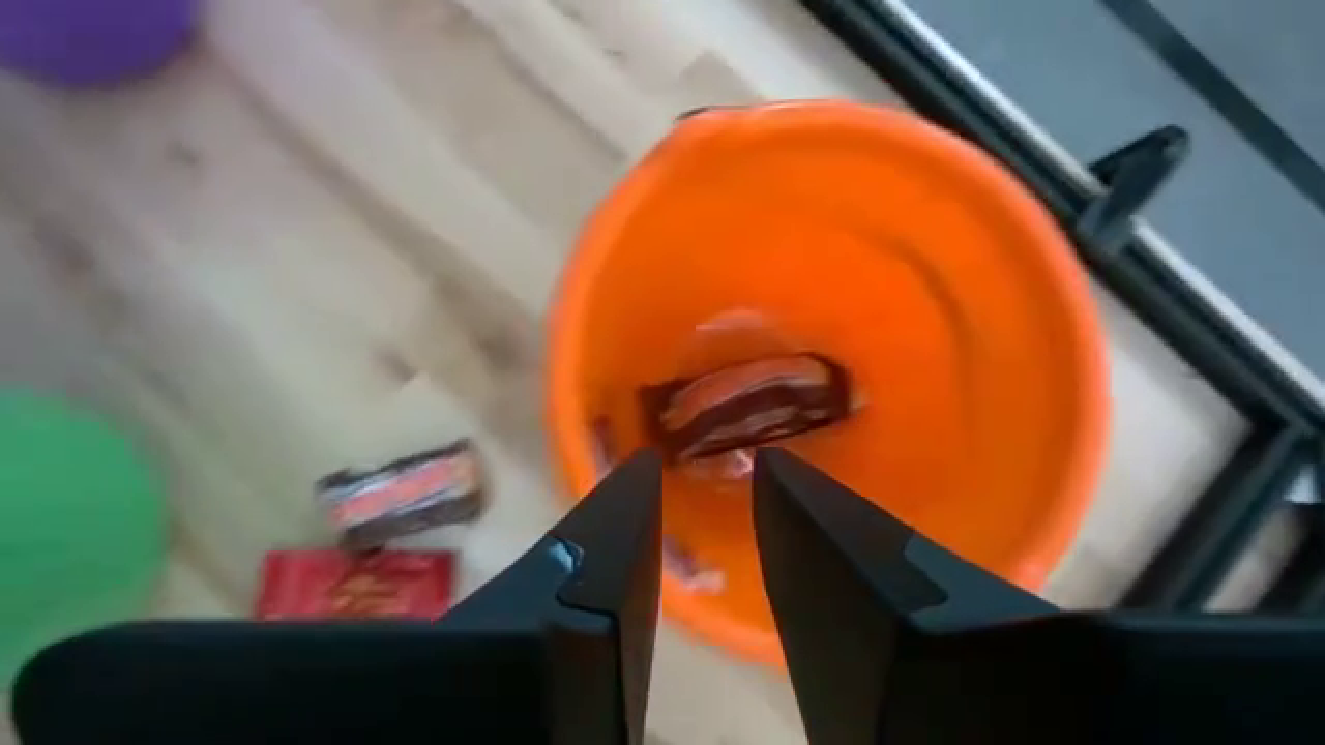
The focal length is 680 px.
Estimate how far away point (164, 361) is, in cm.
30.8
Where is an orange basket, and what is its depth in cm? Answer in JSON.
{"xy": [816, 216], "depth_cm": 24.9}
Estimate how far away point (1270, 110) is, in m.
1.345
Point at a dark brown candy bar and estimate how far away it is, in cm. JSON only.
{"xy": [767, 400], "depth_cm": 29.9}
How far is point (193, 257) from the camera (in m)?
0.315
